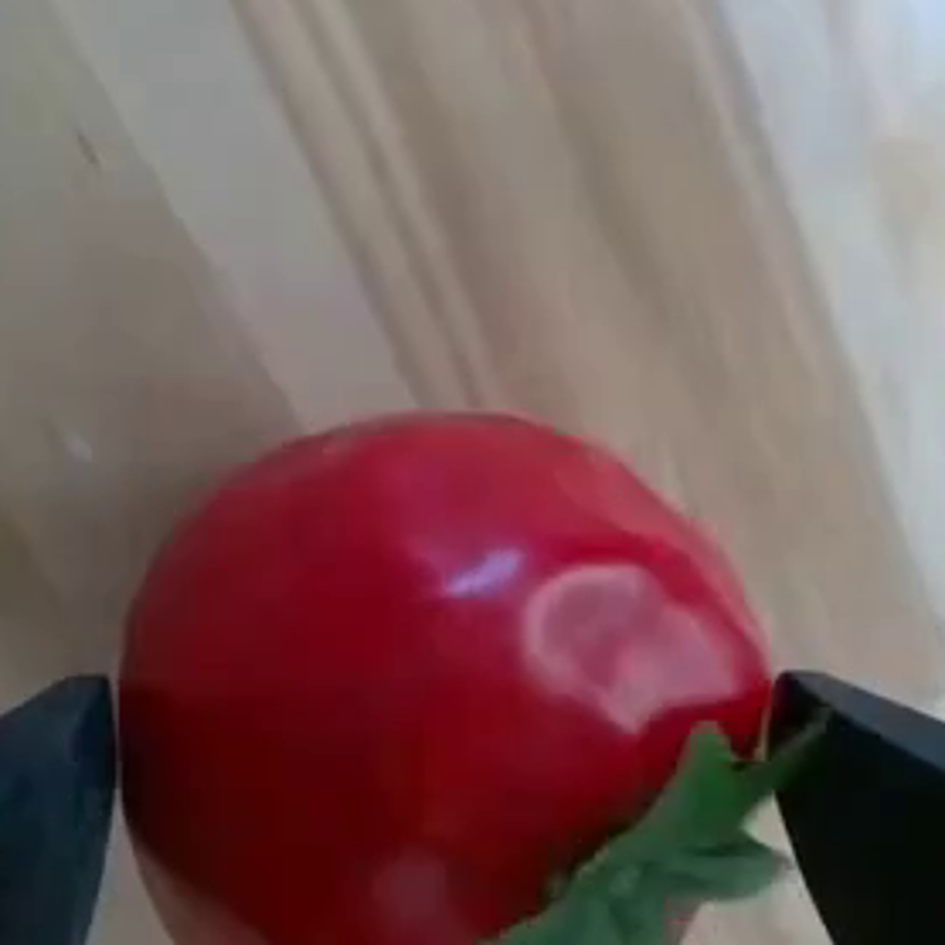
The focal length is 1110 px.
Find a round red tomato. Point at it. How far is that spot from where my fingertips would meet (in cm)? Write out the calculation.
Where the fingertips would meet: pixel (463, 722), depth ≈ 10.9 cm
Round red tomato: pixel (419, 735), depth ≈ 9.1 cm
Forward = object depth - fingertip depth = 9.1 - 10.9 = -1.8 cm
Right of the fingertips ≈ -0.5 cm
Down from the fingertips ≈ -0.2 cm
Distance = √(forward² + right² + down²) = √((-1.8)² + (-0.5)² + (-0.2)²) = 1.9 cm
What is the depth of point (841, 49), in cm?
15.3
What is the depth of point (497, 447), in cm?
10.5
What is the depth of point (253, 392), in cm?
13.7
